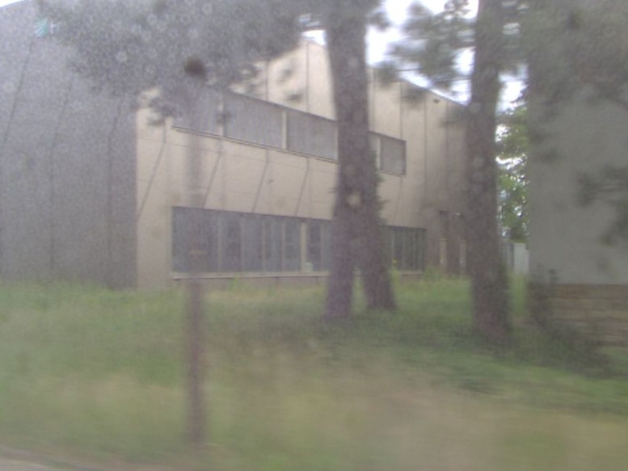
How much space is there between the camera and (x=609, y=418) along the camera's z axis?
6595 mm

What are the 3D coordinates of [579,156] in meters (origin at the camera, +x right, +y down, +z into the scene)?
(5.48, -1.57, 16.77)

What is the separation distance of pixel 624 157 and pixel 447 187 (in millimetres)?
26866

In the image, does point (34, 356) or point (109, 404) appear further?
point (34, 356)

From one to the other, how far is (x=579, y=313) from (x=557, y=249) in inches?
54.1

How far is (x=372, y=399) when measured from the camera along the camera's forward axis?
7.08 meters

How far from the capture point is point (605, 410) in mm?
7269

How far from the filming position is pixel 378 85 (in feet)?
25.8

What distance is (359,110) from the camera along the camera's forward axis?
1403 centimetres

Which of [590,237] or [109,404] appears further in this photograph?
[590,237]

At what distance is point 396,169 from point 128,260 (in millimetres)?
17802

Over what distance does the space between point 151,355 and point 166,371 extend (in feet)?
2.36

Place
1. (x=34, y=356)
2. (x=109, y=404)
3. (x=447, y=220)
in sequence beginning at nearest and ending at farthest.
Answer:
(x=109, y=404), (x=34, y=356), (x=447, y=220)

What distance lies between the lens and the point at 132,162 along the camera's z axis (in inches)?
944

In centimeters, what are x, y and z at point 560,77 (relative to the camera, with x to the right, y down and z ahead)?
(230, -142, 759)

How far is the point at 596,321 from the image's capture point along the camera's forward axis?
1648 centimetres

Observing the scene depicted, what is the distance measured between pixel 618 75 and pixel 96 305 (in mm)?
14942

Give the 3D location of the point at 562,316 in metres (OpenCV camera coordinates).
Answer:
(5.19, 1.64, 16.82)

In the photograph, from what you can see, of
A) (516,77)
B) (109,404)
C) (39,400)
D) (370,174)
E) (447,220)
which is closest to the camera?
(109,404)

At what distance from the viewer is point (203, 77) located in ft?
18.2

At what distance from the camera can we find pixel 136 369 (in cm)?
848

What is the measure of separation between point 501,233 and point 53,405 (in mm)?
9221

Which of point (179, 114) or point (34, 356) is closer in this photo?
point (34, 356)
